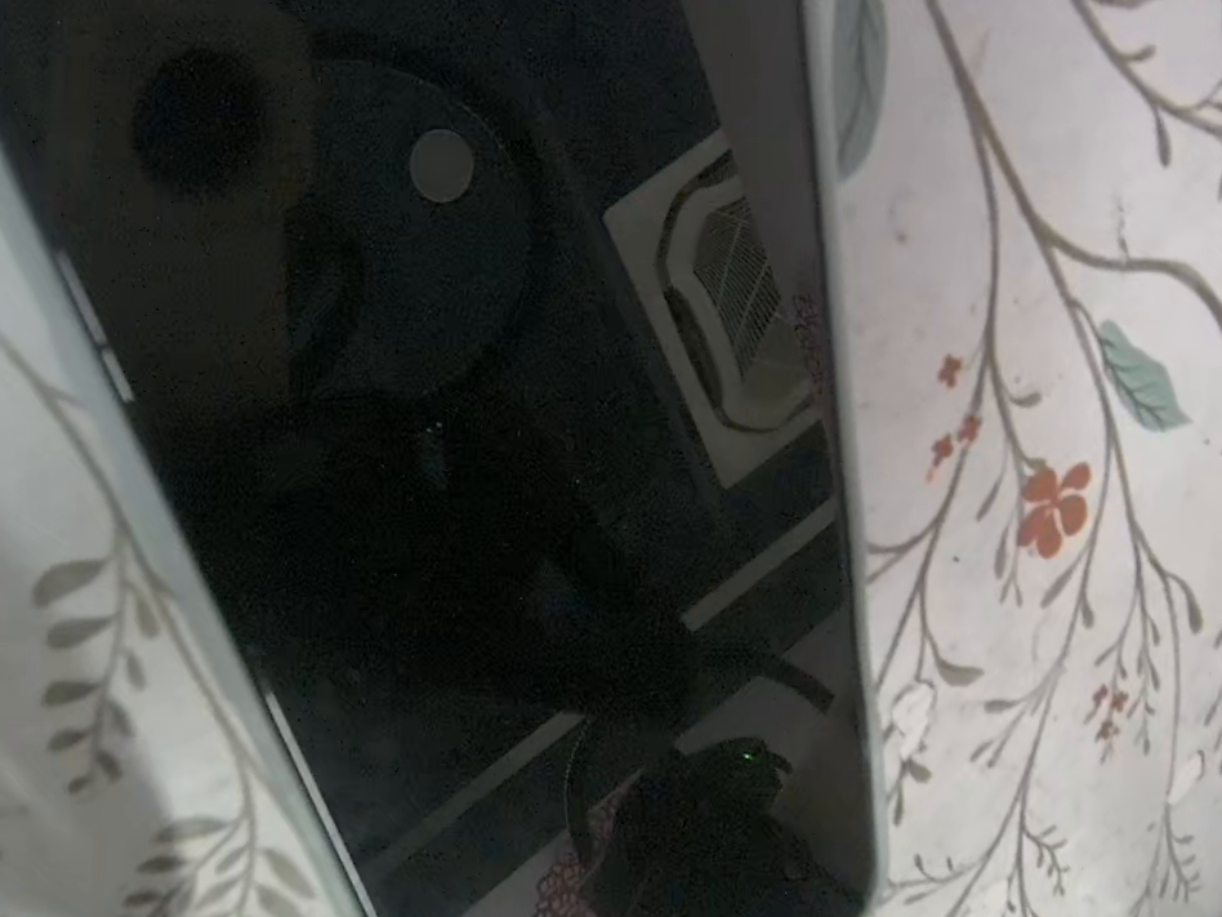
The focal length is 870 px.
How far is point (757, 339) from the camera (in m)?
0.101
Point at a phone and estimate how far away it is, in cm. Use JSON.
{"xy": [382, 67], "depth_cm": 7.8}
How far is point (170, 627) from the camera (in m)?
0.086
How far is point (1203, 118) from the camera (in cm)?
11.6
